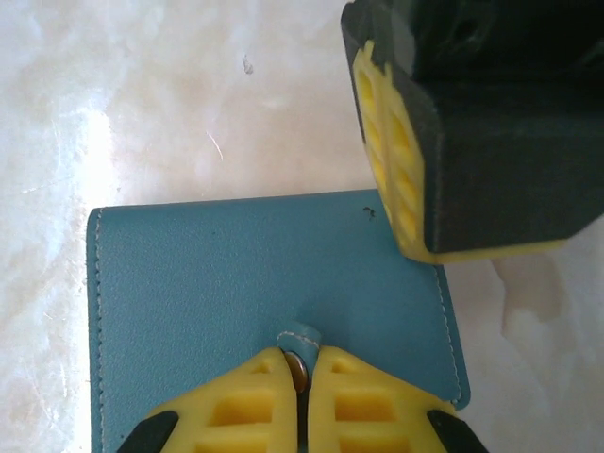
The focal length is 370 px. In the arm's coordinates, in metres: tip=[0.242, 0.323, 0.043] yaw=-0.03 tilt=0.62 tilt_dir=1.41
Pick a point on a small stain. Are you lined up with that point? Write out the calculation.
Small stain: at (248, 68)
Going straight down, the gripper lands at: (294, 350)
Error right in the image ≈ -0.017 m
Error up in the image ≈ 0.102 m
Image right, in the arm's axes = (cos(yaw), sin(yaw)) = (cos(-0.03), sin(-0.03)) = (1.000, -0.030)
Image up, in the arm's axes = (-sin(yaw), cos(yaw)) = (0.030, 1.000)
Move = error right · image right + error up · image up = -0.017 · (1.000, -0.030) + 0.102 · (0.030, 1.000) = (-0.014, 0.103) m
New position = tip + move = (0.242, 0.323) + (-0.014, 0.103) = (0.228, 0.426) m
Length of the move = √((-0.014)² + 0.103²) = 0.104 m
Lined up (within 0.02 m)? 0.104 ≥ 0.02, so no
